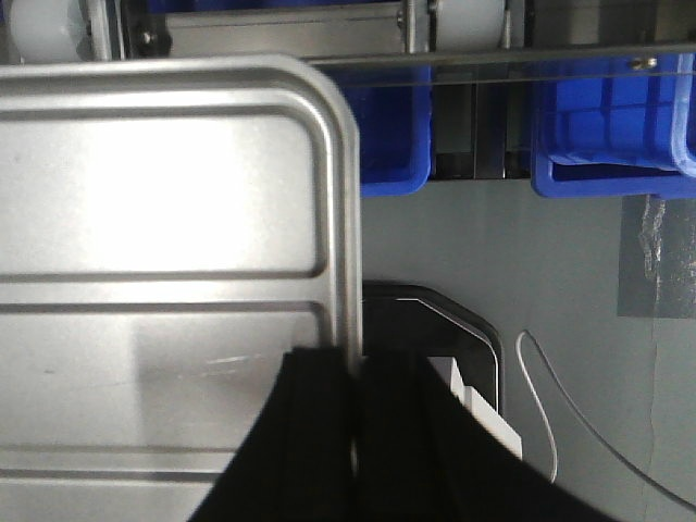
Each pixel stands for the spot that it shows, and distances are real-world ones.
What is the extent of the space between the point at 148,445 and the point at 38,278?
55 millimetres

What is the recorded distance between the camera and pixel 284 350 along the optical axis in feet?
0.457

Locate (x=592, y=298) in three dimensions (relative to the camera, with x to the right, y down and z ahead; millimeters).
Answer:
(397, 92, 875)

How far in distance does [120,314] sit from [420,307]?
2.799 feet

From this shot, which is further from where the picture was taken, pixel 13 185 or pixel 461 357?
pixel 461 357

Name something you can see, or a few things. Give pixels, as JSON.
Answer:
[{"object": "white cable", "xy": [543, 412]}]

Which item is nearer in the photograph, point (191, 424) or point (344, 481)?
point (344, 481)

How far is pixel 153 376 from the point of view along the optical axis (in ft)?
0.489

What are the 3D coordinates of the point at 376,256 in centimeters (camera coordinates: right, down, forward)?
(6.0, 2.9, 108.4)

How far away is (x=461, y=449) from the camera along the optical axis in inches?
3.18

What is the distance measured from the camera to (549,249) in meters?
0.888

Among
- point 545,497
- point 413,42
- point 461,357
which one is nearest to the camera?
point 545,497

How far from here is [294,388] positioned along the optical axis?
101mm

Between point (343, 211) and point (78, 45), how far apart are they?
0.162 m

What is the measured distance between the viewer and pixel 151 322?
14.5 cm

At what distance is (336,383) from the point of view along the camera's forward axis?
0.102 metres

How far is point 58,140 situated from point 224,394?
3.07 inches

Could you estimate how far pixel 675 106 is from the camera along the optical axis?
0.386 m
